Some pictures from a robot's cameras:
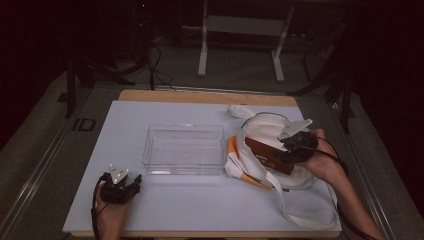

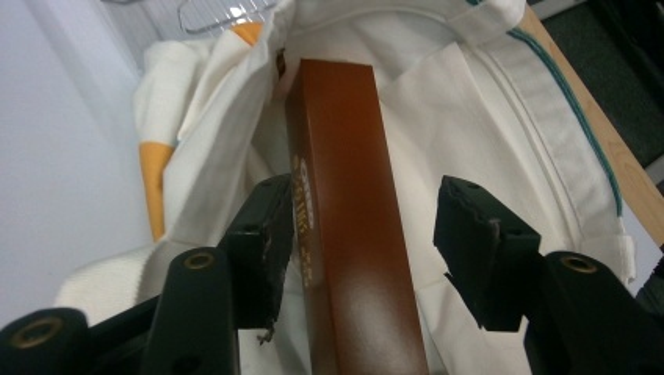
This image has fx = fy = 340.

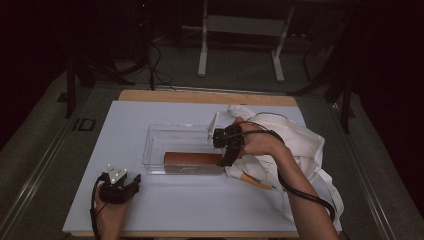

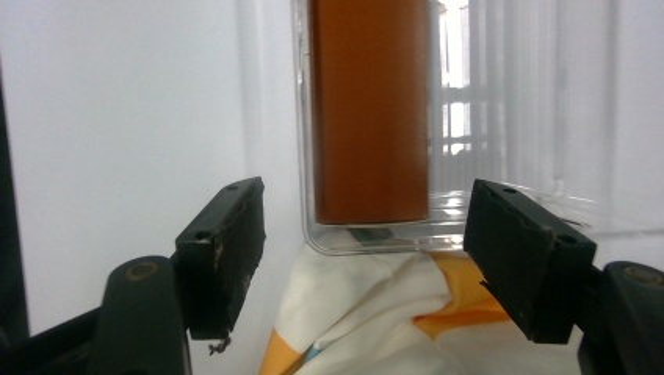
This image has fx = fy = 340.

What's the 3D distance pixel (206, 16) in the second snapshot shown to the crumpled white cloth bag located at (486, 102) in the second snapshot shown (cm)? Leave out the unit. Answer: 21.4
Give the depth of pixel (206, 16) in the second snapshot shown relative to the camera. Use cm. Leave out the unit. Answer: 26.0
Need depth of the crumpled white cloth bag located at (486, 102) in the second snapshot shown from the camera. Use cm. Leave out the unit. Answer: 21.2
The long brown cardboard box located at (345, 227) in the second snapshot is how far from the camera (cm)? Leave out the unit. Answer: 17.8
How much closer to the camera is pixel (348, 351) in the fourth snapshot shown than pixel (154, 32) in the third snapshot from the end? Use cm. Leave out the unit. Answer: 8.4
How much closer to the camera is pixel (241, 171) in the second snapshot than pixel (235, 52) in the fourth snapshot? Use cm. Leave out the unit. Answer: 3.4
